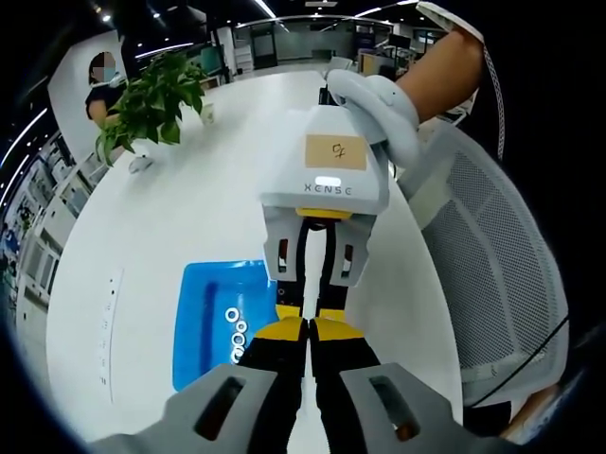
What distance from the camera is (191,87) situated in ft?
1.21

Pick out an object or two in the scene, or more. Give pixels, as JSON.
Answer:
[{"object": "mesh chair", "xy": [492, 285]}]

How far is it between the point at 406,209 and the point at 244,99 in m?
0.90

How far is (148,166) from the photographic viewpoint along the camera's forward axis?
510mm

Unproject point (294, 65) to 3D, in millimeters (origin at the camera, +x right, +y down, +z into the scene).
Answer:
(-368, -4950, 4608)

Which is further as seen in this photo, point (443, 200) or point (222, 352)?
point (443, 200)

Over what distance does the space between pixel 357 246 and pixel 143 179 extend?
2.176 ft

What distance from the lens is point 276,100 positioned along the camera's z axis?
0.72m

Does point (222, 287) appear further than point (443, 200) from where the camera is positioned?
No

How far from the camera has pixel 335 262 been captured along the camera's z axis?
151 millimetres

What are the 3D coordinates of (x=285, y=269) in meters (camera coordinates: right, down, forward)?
(-0.017, 0.033, 0.157)

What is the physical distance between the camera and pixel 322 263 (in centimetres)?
27.6

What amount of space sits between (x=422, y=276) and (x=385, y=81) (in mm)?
263

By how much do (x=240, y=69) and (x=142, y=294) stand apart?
710.3 centimetres

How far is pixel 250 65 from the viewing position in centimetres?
464.2

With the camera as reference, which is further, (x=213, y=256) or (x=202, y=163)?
(x=202, y=163)

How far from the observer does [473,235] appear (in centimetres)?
23.4

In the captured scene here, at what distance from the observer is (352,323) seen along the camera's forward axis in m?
0.22
